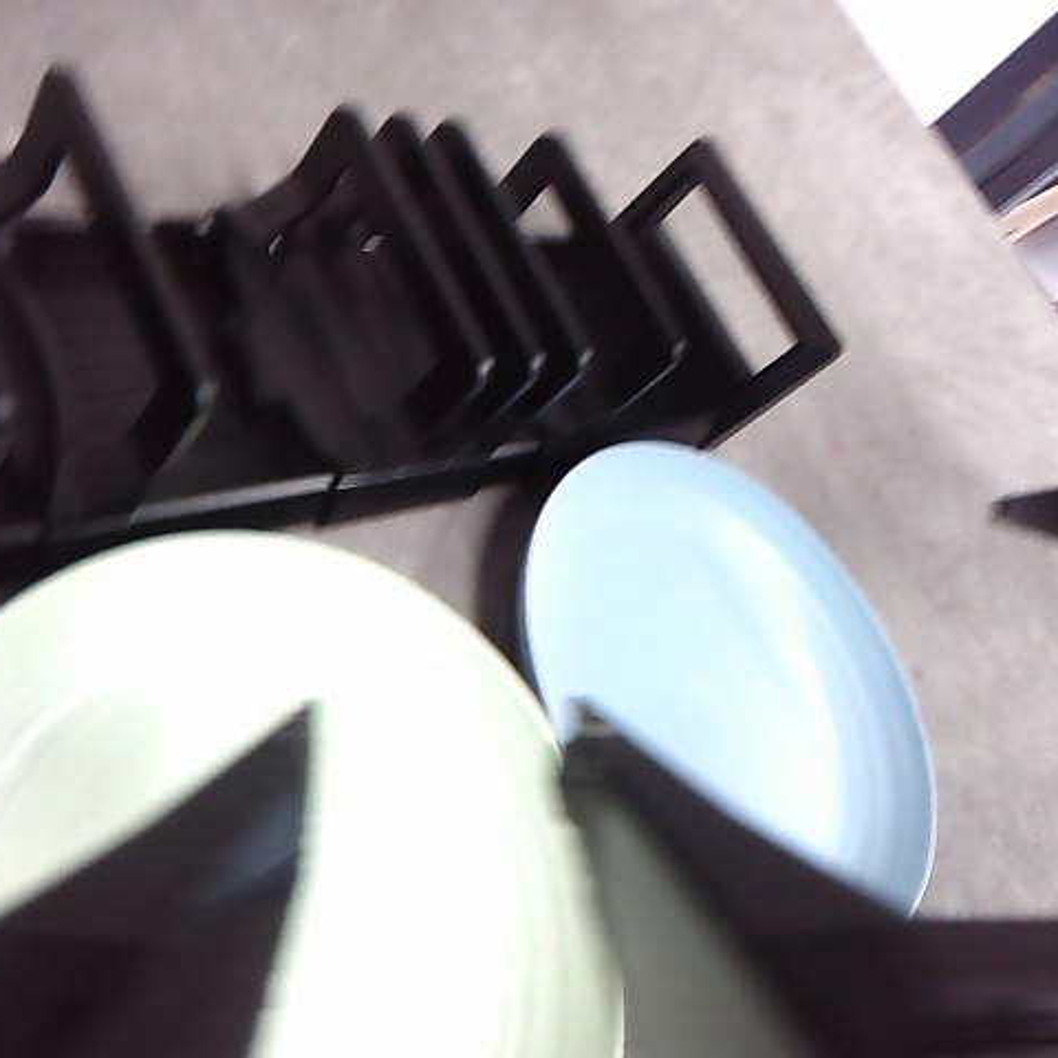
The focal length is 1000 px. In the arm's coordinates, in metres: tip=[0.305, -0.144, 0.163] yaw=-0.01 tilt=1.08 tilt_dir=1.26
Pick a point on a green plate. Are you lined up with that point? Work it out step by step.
Green plate: pixel (122, 728)
Where the gripper would land if lowered straight down: (132, 980)
Offset right in the picture ≈ -0.016 m
Offset up in the picture ≈ 0.059 m
Picture right, in the arm's axes = (cos(yaw), sin(yaw)) = (cos(-0.01), sin(-0.01)) = (1.000, -0.010)
Picture up, in the arm's axes = (-sin(yaw), cos(yaw)) = (0.010, 1.000)
Move = offset right × picture right + offset up × picture up = -0.016 × (1.000, -0.010) + 0.059 × (0.010, 1.000) = (-0.015, 0.059) m
Goal = tip + move = (0.305, -0.144) + (-0.015, 0.059) = (0.290, -0.085) m
Length of the move = √((-0.015)² + 0.059²) = 0.061 m
Lined up (within 0.02 m)? 0.061 ≥ 0.02, so no
